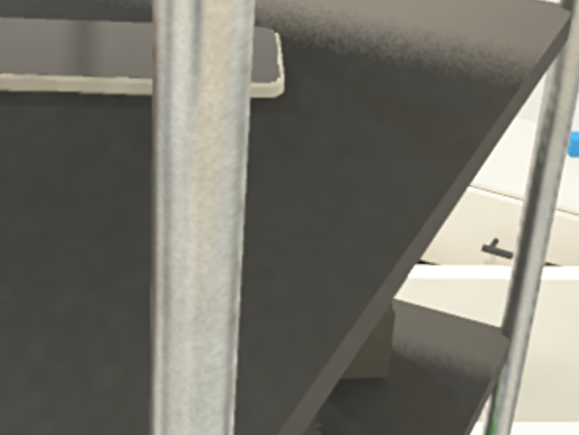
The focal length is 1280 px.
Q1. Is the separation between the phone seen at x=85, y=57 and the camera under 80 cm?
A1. yep

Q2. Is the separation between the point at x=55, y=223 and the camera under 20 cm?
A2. nope

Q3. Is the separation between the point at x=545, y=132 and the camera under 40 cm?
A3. nope

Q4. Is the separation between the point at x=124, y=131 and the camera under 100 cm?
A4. yep

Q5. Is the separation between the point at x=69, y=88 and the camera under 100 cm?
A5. yep

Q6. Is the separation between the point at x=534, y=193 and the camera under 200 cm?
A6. yep

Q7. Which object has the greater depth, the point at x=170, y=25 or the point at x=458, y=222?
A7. the point at x=458, y=222

